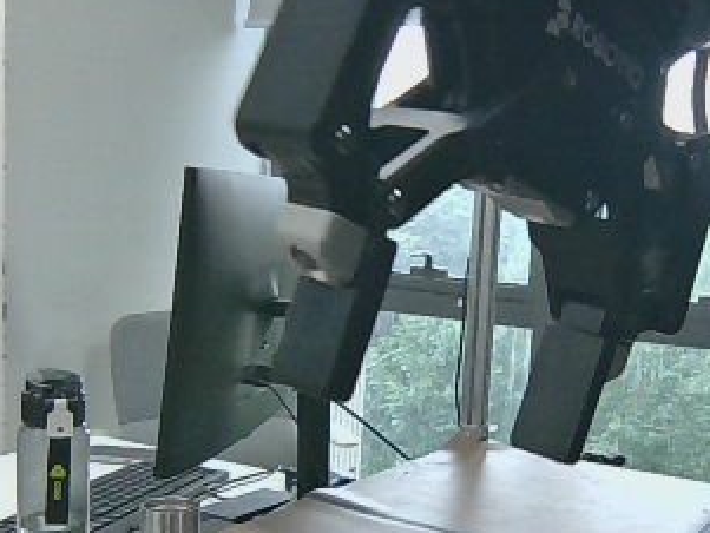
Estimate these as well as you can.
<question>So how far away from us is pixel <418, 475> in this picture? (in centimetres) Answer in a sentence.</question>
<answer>Looking through the camera, pixel <418, 475> is about 132.2 cm away.</answer>
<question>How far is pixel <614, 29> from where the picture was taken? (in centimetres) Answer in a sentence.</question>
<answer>The distance from the camera to pixel <614, 29> is 29.7 cm.</answer>
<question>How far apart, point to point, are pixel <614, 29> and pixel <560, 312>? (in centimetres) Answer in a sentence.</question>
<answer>Measured point to point, pixel <614, 29> and pixel <560, 312> are 9.1 cm apart.</answer>
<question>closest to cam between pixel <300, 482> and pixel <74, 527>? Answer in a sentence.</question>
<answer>Looking at pixel <300, 482> and pixel <74, 527>, the camera sits closer to pixel <74, 527>.</answer>
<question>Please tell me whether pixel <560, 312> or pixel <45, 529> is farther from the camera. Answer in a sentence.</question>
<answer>Looking at pixel <560, 312> and pixel <45, 529>, the one further back is pixel <45, 529>.</answer>
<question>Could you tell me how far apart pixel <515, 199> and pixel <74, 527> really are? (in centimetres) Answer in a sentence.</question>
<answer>The estimated distance from pixel <74, 527> to pixel <515, 199> is 91.1 cm.</answer>
